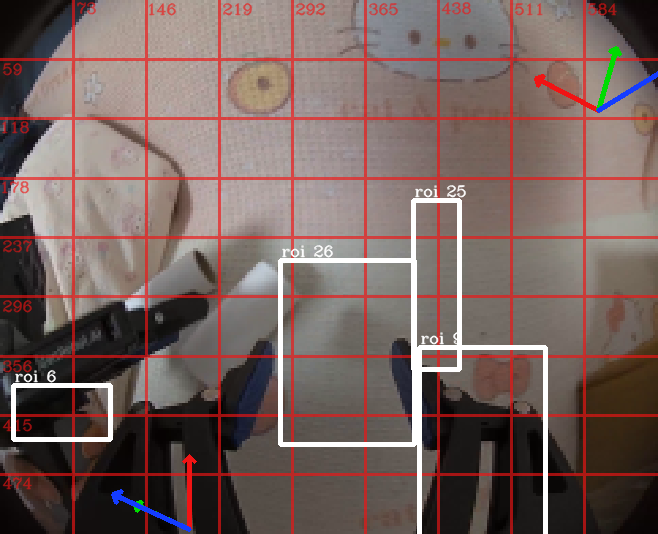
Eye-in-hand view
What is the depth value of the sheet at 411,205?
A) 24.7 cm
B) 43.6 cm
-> A
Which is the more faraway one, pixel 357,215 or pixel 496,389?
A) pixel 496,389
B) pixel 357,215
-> B
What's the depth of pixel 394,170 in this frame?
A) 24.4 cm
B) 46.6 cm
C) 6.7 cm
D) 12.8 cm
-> A
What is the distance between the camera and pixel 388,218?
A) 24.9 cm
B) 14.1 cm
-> A
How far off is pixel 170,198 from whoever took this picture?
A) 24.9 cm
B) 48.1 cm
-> A
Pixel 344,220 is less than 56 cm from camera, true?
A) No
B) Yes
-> B
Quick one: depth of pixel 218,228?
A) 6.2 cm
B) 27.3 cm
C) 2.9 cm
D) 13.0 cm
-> B
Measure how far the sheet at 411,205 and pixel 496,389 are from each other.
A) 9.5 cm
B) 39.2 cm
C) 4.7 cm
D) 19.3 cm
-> D
